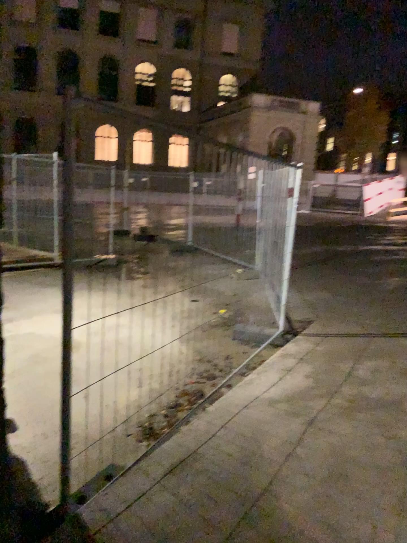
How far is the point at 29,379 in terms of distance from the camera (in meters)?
3.72

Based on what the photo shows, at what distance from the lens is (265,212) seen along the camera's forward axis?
415 centimetres

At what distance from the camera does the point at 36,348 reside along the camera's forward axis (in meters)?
4.35

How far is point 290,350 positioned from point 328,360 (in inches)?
16.5

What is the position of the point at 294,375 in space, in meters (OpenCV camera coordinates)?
(0.79, 0.94, 3.86)

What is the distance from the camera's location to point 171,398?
3361 millimetres

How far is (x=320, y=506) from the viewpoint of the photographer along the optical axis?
2.12 meters

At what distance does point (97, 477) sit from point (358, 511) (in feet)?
4.19

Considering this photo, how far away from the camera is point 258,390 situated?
11.4ft

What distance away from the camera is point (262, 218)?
4133 mm

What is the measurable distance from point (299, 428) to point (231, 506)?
965mm

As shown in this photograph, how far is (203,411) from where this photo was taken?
3.05m

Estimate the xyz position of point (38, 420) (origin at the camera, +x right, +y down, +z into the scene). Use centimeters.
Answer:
(-114, 107, 313)

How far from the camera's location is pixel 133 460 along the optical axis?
241cm

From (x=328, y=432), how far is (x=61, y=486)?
167cm

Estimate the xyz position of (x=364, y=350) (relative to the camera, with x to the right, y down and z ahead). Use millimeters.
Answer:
(1691, 881, 4719)

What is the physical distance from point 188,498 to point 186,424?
31.0 inches
